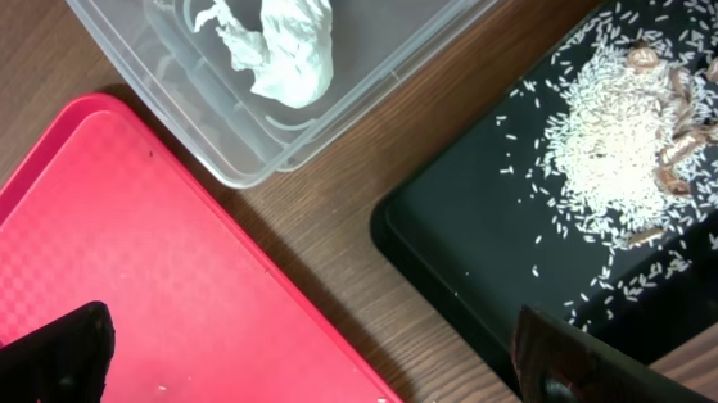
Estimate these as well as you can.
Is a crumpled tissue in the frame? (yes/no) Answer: Yes.
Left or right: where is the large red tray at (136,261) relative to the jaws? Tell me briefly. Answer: To reach the large red tray at (136,261), the hand has to go left.
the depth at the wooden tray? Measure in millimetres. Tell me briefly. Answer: I don't see any wooden tray in this image.
